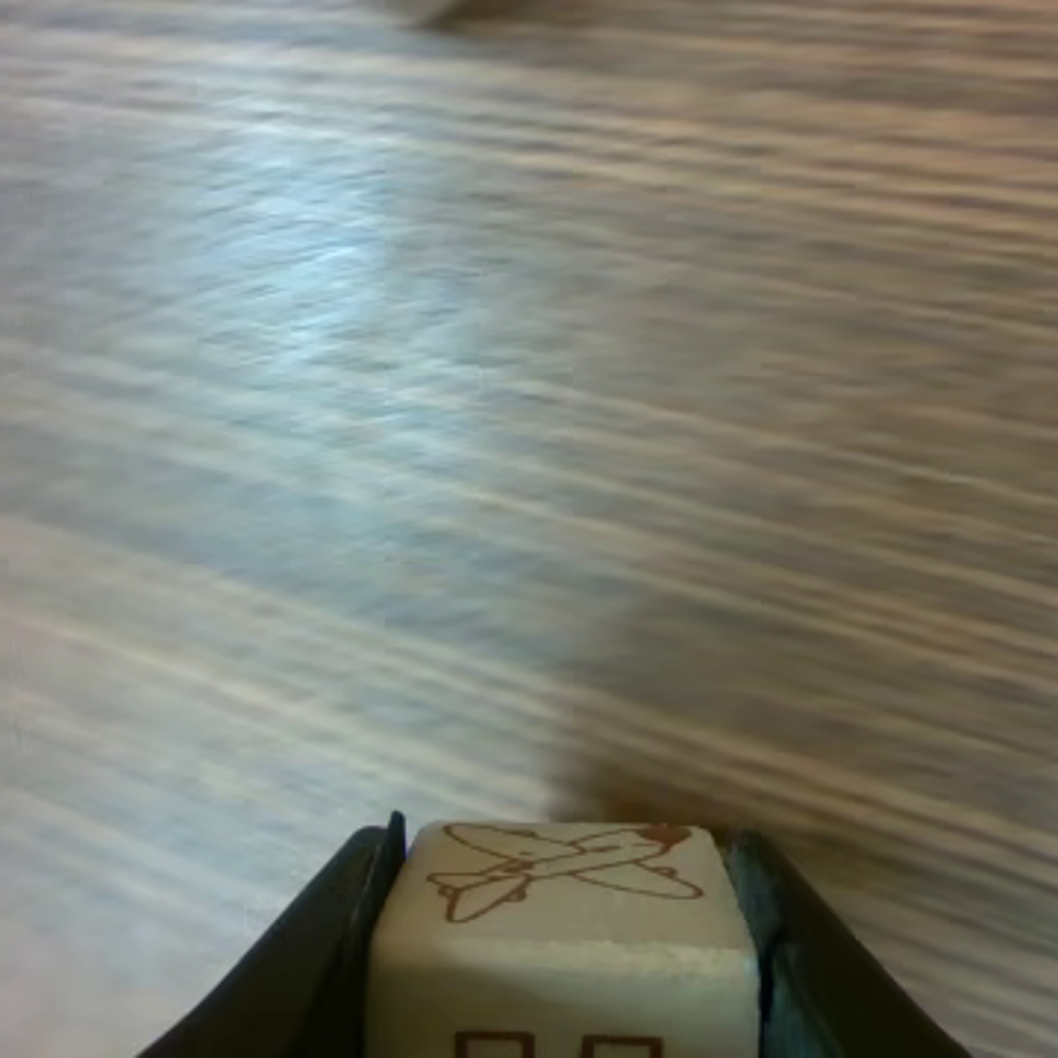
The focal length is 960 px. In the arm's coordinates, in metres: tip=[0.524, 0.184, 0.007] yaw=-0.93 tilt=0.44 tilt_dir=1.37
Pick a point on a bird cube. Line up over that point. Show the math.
Bird cube: at (562, 950)
Where the gripper would land: (562, 876)
Error right in the image ≈ 0.008 m
Error up in the image ≈ 0.005 m (as if seen from straight overhead; perspective puts the point's pixel below the landing spot)
Image right, in the arm's axes = (cos(yaw), sin(yaw)) = (cos(-0.93), sin(-0.93)) = (0.598, -0.802)
Image up, in the arm's axes = (-sin(yaw), cos(yaw)) = (0.802, 0.598)
Move = error right × image right + error up × image up = 0.008 × (0.598, -0.802) + 0.005 × (0.802, 0.598) = (0.009, -0.003) m
Goal = tip + move = (0.524, 0.184) + (0.009, -0.003) = (0.533, 0.181) m
Length of the move = √(0.009² + (-0.003)²) = 0.009 m
Lined up to begin with (within 0.02 m)? 0.009 < 0.02, so yes
